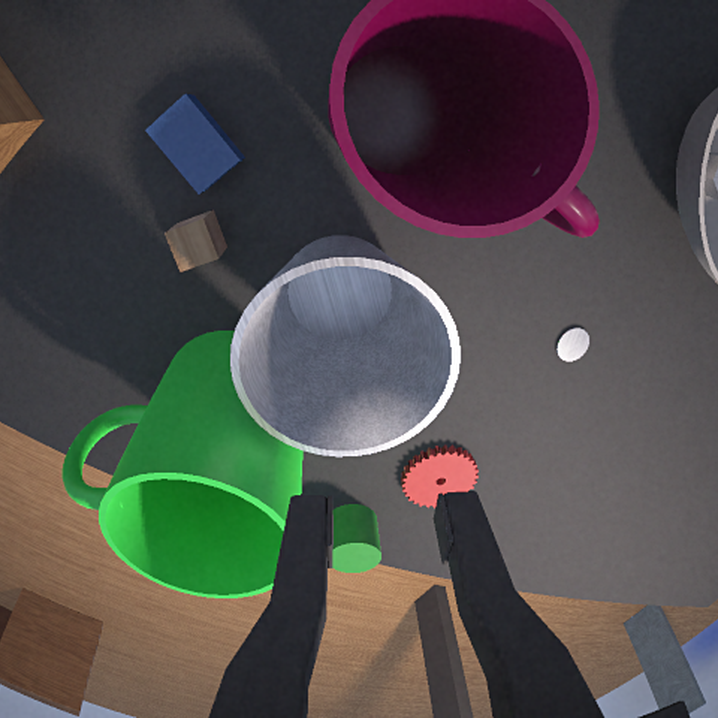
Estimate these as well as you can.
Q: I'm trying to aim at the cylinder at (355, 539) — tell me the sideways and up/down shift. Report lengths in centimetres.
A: The offset is 0.3 cm to the left and 15.6 cm down.
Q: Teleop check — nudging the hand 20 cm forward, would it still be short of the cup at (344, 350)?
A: no
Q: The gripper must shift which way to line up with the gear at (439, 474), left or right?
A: From what I can see, right.
